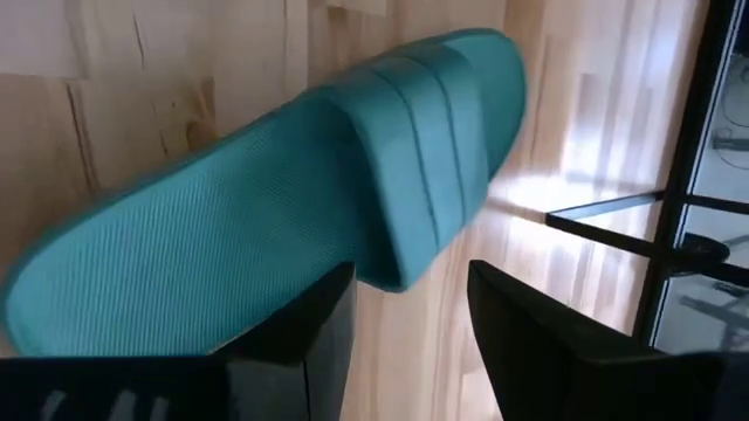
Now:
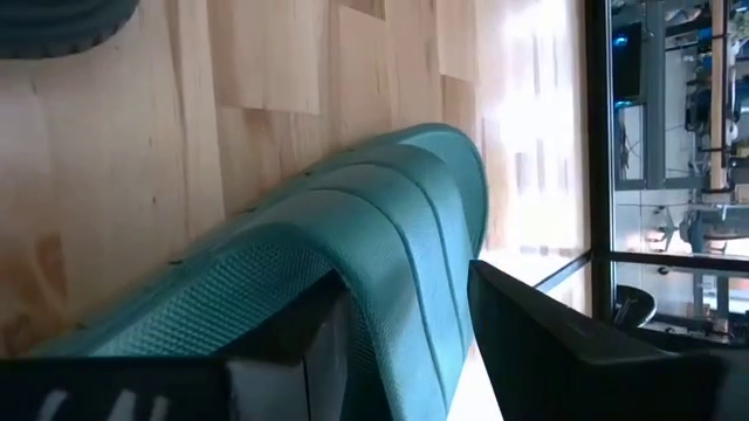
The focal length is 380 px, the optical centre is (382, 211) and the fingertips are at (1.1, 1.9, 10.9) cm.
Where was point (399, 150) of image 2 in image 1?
[435, 48]
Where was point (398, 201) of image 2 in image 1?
[414, 88]
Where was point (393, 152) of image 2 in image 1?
[428, 50]
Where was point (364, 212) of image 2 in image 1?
[383, 90]
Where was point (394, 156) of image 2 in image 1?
[427, 53]
